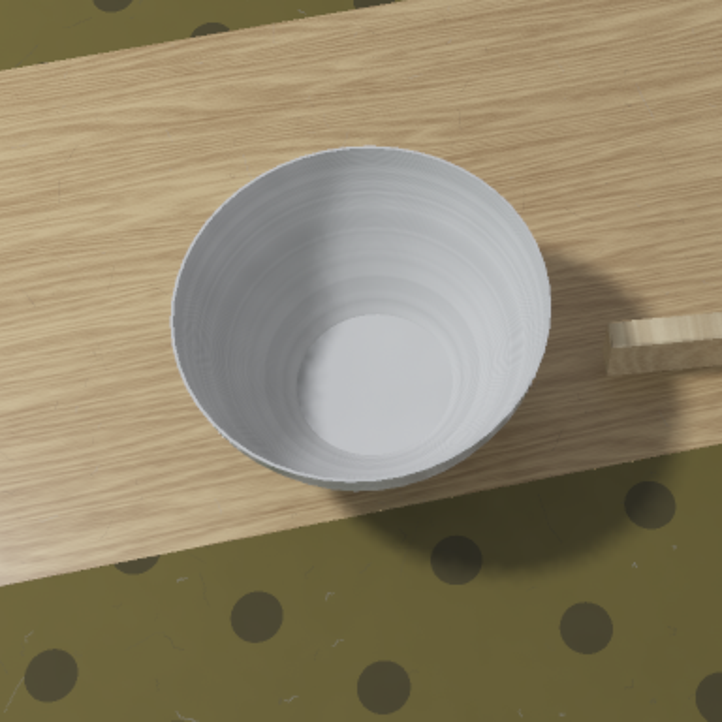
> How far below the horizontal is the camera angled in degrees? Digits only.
63
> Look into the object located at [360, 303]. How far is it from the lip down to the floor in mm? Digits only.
66
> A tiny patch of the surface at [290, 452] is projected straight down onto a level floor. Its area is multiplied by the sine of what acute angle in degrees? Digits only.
35
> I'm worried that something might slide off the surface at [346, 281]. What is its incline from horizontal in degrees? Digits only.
51
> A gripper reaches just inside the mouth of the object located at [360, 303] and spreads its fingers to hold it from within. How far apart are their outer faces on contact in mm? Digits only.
133
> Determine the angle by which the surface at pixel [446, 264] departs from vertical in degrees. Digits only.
34
